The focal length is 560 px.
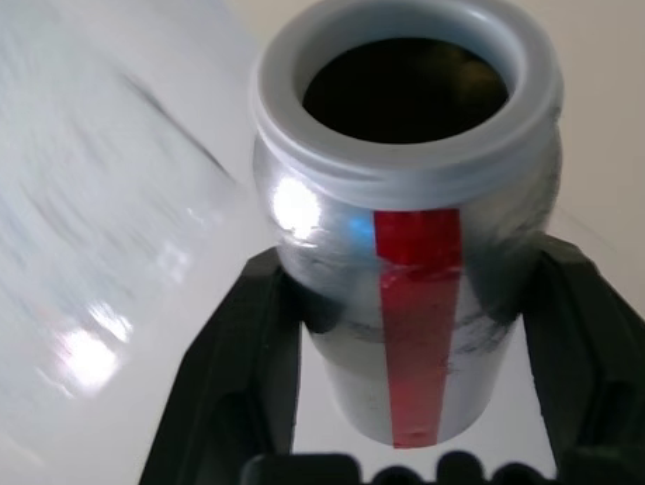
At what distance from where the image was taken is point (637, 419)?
0.240 feet

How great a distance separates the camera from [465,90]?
96mm

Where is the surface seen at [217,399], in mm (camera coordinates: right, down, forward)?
(-14, 22, 79)

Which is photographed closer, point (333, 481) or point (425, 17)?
point (333, 481)

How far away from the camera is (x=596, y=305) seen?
8.5 cm

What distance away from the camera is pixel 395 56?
0.096 metres

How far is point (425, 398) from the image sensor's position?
114 mm

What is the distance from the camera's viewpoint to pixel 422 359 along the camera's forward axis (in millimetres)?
100

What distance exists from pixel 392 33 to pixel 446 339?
5.3cm

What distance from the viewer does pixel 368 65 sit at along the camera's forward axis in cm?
9.7

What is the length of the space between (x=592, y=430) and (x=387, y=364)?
0.037 meters

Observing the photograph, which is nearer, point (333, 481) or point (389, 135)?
point (333, 481)

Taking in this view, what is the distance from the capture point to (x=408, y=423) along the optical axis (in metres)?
0.126

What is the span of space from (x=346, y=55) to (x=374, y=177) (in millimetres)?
32

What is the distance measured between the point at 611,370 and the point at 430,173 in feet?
0.124

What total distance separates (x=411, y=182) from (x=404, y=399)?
59 mm

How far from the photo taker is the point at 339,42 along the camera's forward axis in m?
0.093

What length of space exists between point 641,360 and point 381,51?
64mm

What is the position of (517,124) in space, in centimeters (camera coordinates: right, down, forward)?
(2.6, -1.6, 7.2)

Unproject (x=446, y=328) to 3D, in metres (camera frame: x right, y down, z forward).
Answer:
(0.021, 0.015, 0.093)
